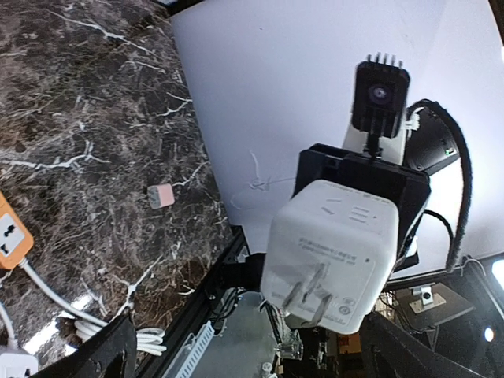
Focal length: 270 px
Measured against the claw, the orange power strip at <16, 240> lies left.
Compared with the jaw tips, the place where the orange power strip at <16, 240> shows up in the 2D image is higher.
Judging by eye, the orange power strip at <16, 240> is 21 cm from the camera.
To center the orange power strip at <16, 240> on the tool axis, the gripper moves 24 cm left and 5 cm down.
